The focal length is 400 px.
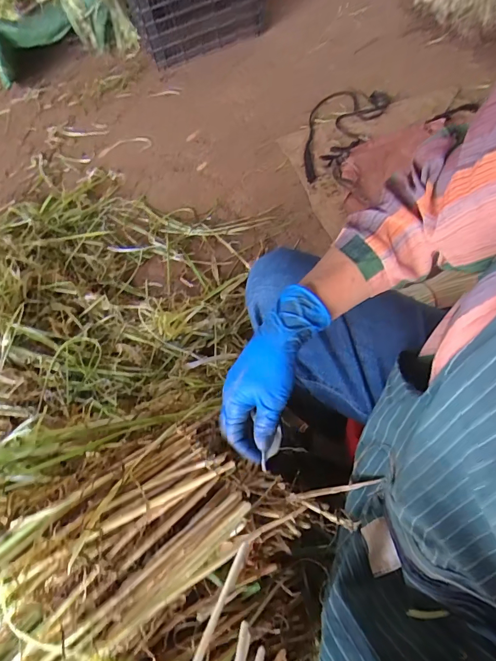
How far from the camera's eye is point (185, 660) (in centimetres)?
37.6

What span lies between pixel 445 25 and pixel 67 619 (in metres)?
1.84

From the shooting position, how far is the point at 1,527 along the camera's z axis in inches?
15.64

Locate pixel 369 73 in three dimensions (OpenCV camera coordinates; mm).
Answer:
(417, -883, 1375)

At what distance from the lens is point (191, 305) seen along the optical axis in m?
0.98

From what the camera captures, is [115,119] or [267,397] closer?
[267,397]

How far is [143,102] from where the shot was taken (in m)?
1.54

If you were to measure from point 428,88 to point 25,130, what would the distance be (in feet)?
4.79

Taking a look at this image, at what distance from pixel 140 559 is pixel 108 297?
2.488 ft

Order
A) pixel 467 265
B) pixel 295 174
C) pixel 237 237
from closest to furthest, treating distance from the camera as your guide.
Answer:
pixel 467 265 → pixel 237 237 → pixel 295 174

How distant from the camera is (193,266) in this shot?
1.08 meters

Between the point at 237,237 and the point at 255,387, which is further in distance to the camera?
the point at 237,237

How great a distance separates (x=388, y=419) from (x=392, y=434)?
17 mm

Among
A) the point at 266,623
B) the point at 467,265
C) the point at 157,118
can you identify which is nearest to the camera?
the point at 467,265

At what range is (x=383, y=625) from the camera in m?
0.38

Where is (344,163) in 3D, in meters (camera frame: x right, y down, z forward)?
(0.281, -0.482, 1.159)

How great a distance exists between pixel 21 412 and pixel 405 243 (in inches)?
33.76

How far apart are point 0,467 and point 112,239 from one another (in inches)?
31.37

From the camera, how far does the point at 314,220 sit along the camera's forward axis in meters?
1.10

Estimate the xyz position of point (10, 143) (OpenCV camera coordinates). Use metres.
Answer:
(-0.893, -0.704, 1.503)

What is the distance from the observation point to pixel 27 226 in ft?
3.86

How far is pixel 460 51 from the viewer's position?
133.5 cm

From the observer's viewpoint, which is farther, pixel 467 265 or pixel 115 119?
pixel 115 119
